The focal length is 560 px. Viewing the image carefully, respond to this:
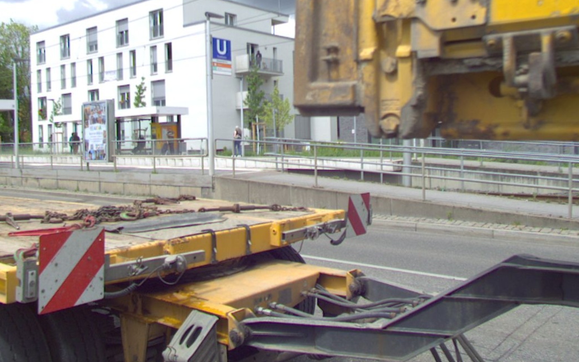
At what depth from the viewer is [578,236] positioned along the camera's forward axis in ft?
28.9

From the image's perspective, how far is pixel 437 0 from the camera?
1.36 meters

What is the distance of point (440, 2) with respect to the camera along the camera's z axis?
136 centimetres

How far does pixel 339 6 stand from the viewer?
120cm

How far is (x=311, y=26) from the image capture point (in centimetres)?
123

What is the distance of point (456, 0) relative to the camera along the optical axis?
1307 millimetres

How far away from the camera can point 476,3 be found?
4.11ft

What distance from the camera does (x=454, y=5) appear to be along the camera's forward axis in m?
1.33

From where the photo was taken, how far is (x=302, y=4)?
1.21 meters
